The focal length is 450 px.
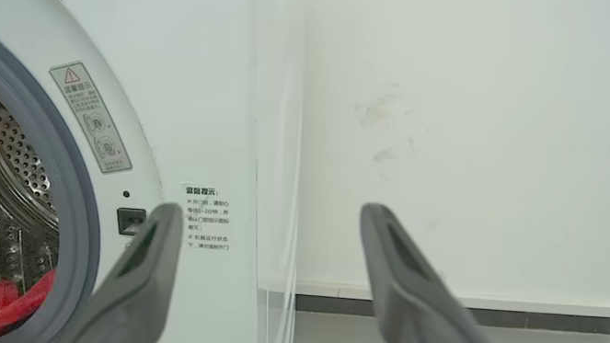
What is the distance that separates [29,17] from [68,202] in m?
0.135

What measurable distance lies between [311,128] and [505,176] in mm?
387

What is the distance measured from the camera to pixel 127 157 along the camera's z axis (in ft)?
1.066

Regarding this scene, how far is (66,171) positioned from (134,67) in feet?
0.355

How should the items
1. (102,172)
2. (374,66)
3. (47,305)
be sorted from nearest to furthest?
(102,172)
(47,305)
(374,66)

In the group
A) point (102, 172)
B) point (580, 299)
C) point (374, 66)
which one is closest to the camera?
point (102, 172)

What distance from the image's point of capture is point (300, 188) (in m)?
0.965

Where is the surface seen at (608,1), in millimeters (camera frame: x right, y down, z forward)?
(515, -289, 817)

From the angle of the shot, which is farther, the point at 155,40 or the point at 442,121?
the point at 442,121

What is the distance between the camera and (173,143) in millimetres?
299

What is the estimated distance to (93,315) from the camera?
7.4 cm

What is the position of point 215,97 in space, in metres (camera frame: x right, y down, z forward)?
(-0.057, -0.048, 0.288)

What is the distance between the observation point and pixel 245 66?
282 millimetres

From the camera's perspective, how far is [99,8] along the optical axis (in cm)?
27.5

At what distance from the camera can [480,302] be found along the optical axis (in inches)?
38.78

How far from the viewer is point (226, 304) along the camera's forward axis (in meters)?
0.337

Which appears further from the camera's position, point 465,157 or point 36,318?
point 465,157

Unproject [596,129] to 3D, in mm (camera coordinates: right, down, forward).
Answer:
(534, -77, 879)

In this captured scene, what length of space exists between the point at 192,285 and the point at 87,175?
116 mm

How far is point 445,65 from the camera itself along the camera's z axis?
34.15 inches

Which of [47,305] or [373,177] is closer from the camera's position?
[47,305]

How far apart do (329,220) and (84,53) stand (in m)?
0.730

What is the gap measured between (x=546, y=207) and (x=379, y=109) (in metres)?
0.380
